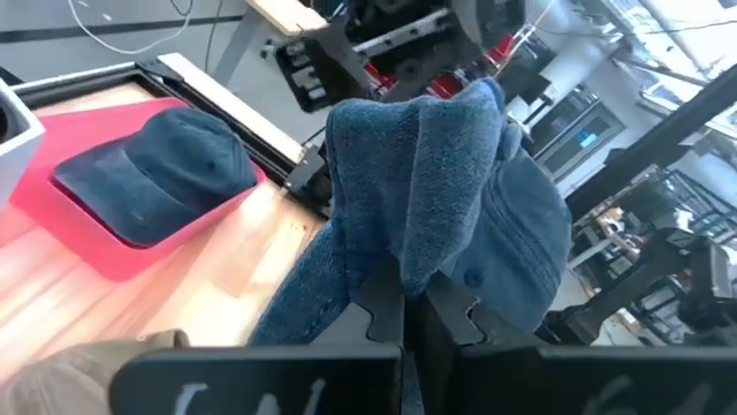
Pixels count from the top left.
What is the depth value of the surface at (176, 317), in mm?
about 409 mm
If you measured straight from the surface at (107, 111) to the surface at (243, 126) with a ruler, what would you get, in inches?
about 11 in
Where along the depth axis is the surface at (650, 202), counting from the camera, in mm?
about 4714 mm
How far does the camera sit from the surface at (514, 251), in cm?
about 13 cm
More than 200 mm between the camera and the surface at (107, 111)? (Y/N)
Y
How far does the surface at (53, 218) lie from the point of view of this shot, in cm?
about 37 cm
